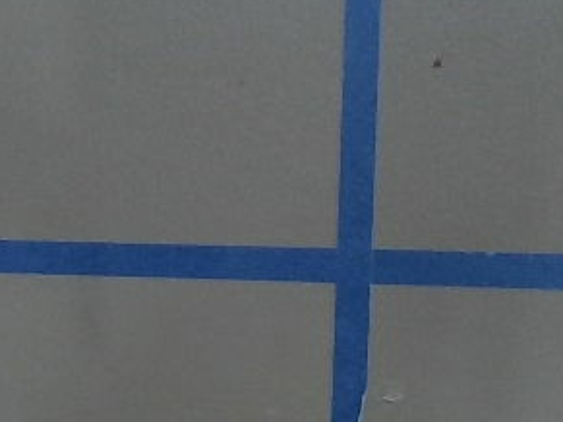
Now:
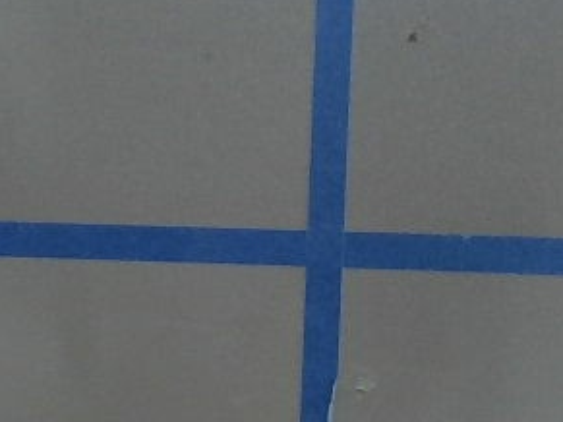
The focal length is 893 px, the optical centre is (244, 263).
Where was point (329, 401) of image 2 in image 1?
[359, 412]
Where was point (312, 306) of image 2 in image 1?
[342, 321]
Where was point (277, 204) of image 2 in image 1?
[308, 223]
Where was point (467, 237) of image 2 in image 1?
[491, 254]
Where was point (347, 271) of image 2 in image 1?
[375, 287]
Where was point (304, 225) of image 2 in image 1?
[334, 243]
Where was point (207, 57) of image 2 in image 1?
[240, 83]
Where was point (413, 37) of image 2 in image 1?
[438, 63]
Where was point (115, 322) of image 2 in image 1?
[153, 336]
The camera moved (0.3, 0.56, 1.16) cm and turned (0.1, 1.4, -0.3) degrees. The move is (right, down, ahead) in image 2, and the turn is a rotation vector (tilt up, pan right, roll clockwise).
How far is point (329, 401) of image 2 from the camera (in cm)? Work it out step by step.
In image 1: (359, 412)
Lens distortion: small
Without the rotation = (359, 412) rotated by (-0.1, -1.4, 0.3) degrees = (336, 414)
Parallax in y = 414 - 401 = 13 px
Pixels from centre = 414 - 263 = 151 px
Depth = (focal length · move down - pixels from centre · move ahead) / parallax = (893 · 0.56 - 151 · 1.16) / 13 = (500.08 - 175.16) / 13 = 324.92 / 13 = 25.0 cm
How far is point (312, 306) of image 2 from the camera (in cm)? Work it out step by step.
In image 1: (342, 321)
Lens distortion: small
Without the rotation = (342, 321) rotated by (-0.1, -1.4, 0.3) degrees = (320, 323)
Parallax in y = 323 - 306 = 17 px
Pixels from centre = 323 - 263 = 60 px
Depth = (focal length · move down - pixels from centre · move ahead) / parallax = (893 · 0.56 - 60 · 1.16) / 17 = (500.08 - 69.6) / 17 = 430.48 / 17 = 25.3 cm
